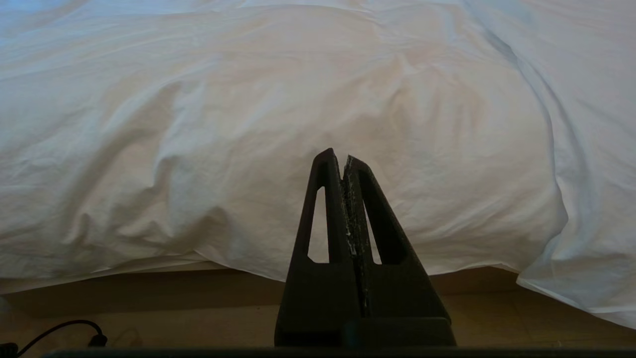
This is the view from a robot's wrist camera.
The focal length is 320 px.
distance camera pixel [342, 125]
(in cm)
37.4
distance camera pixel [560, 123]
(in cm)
38.7
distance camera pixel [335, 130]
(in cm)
37.2
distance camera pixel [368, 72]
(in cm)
41.5
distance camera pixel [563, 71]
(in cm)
41.4
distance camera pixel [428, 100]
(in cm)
40.2
